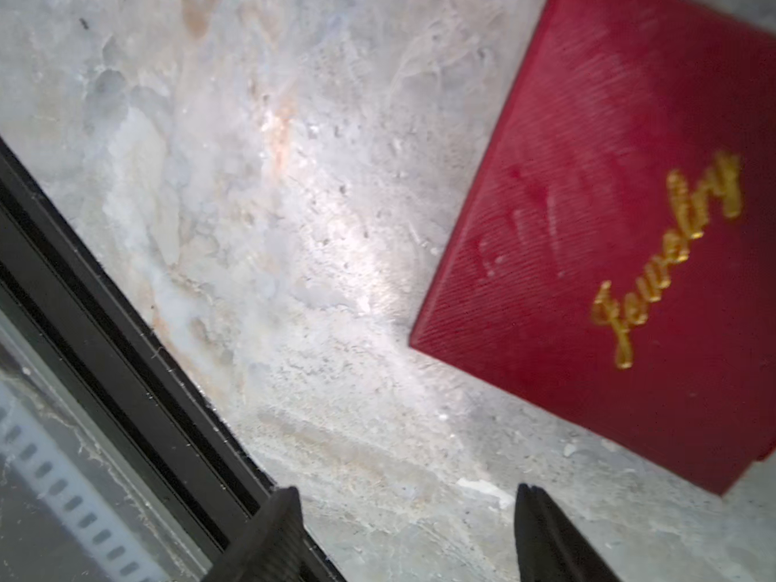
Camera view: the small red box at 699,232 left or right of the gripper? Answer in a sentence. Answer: Pretty sure it's right.
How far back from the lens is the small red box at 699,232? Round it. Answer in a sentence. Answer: I'd say 8 cm.
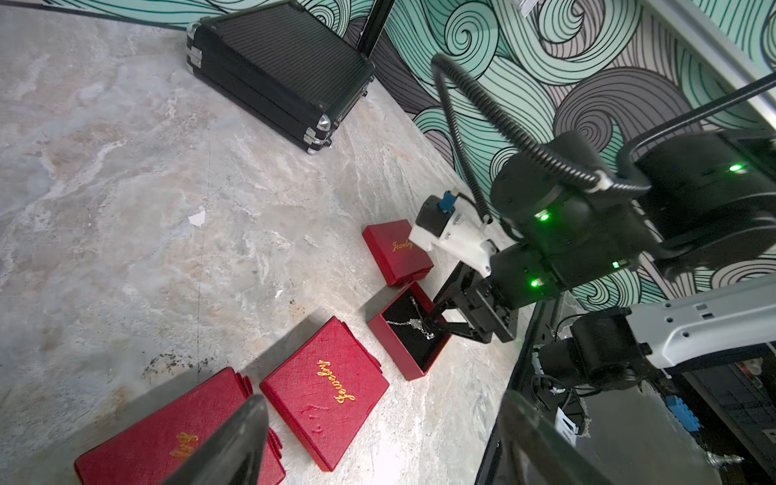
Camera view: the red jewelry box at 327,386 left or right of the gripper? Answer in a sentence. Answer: Pretty sure it's left.
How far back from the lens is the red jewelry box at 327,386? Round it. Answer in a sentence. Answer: I'd say 24 cm.
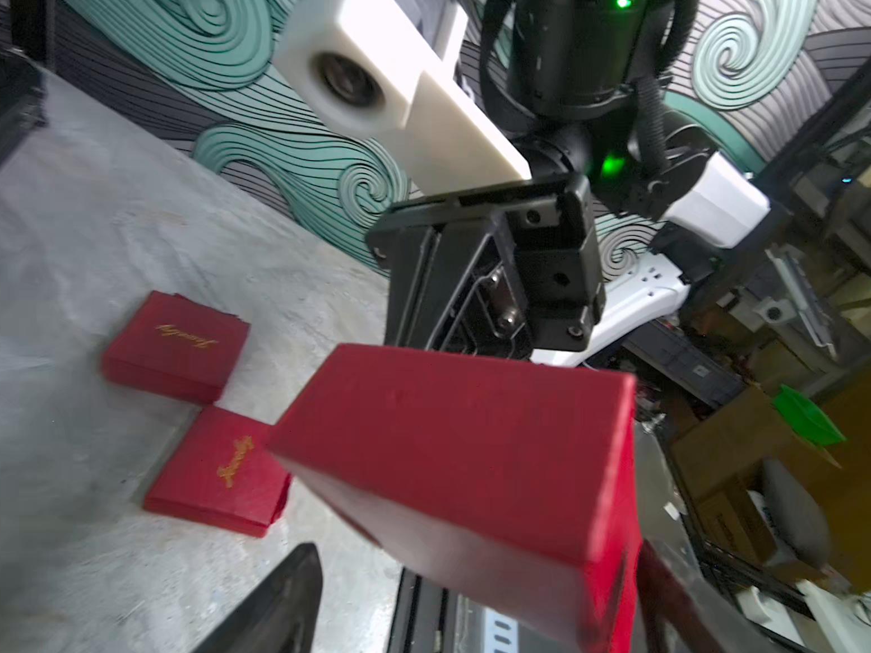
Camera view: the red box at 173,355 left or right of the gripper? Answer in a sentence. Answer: Pretty sure it's left.
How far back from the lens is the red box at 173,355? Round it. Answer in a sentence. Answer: I'd say 32 cm.
